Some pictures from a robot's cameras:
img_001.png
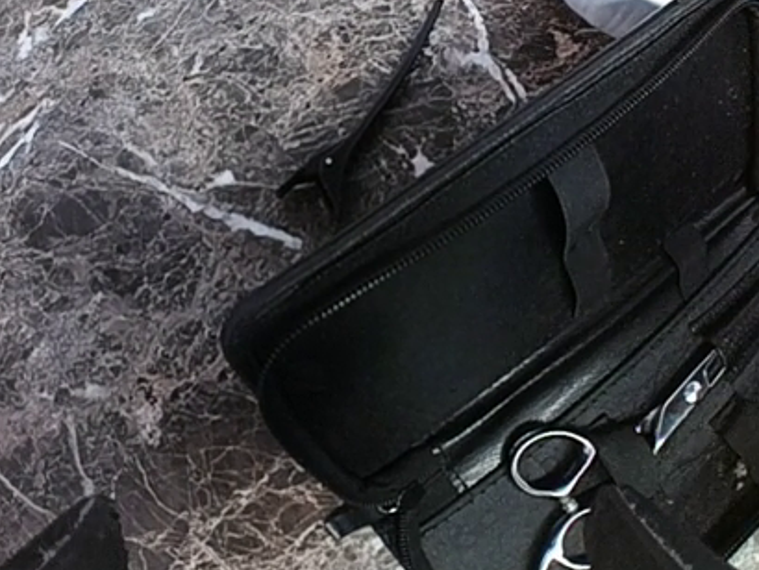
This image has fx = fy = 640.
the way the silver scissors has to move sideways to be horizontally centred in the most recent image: left.
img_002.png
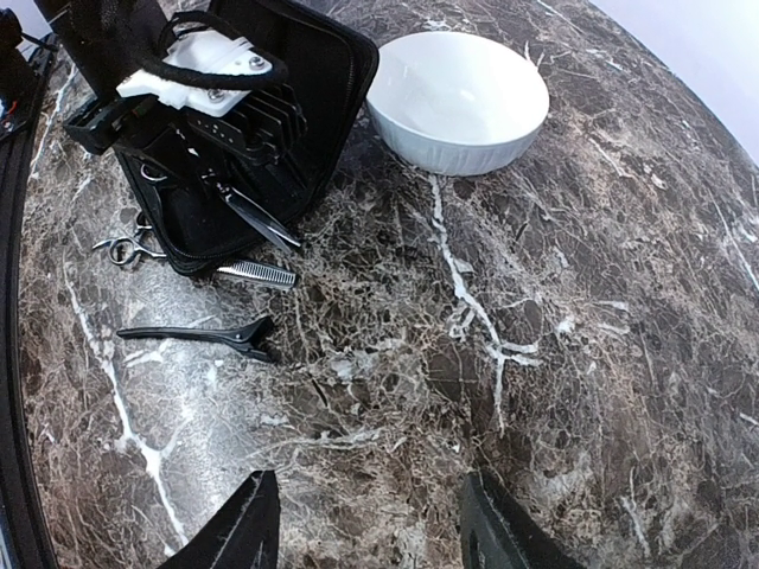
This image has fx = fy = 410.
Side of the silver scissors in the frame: left.
